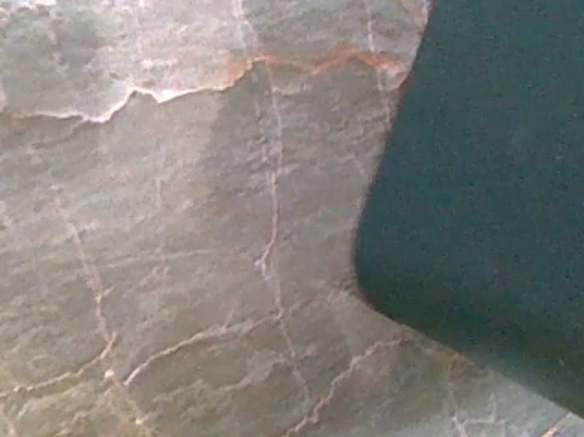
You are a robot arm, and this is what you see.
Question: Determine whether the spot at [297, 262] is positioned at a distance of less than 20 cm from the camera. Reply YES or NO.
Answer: YES.

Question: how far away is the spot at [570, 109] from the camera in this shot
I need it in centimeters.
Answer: It's about 7.7 cm away.

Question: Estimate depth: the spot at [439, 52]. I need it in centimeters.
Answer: 9.7 cm or so.

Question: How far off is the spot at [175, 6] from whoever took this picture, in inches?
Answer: The spot at [175, 6] sits about 3.5 in away.

